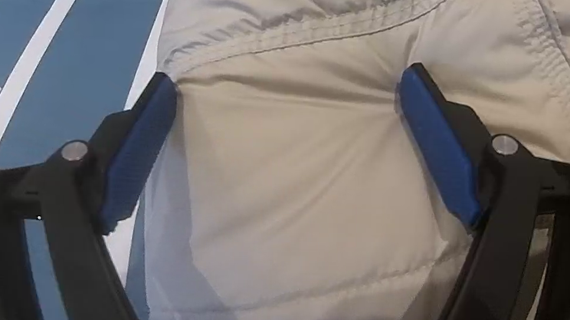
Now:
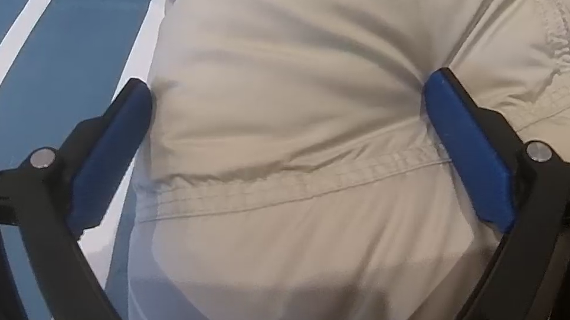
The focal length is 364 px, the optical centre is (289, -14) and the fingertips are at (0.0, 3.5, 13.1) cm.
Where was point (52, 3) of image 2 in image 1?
[76, 2]
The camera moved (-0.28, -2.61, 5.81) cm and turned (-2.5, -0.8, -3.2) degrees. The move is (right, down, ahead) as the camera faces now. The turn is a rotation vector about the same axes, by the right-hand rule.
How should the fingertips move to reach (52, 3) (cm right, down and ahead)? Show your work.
Same point in image 1: (76, 2)
Lens distortion: too large to triangulate
Depth by eye ≈ 27.3 cm
Right of the camera ≈ -21.1 cm
Down from the camera ≈ 1.5 cm
Offset = (right, down, depth) - fingertips = (-21.1, 1.5, 27.3) - (0.0, 3.5, 13.1) = (-21.1, -2.0, 14.2) cm
Is that point where the fingertips would close? no
